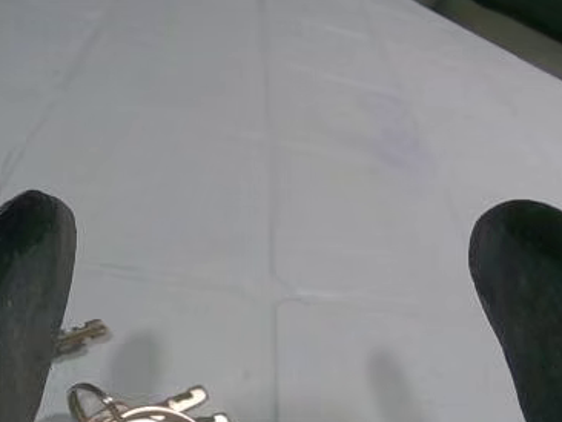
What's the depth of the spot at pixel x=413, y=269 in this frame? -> Approx. 0.296 m
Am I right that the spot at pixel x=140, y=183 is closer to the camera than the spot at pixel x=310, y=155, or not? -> Yes
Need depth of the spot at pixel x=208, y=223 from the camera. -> Approx. 0.264 m
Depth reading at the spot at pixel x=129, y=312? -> Approx. 0.207 m
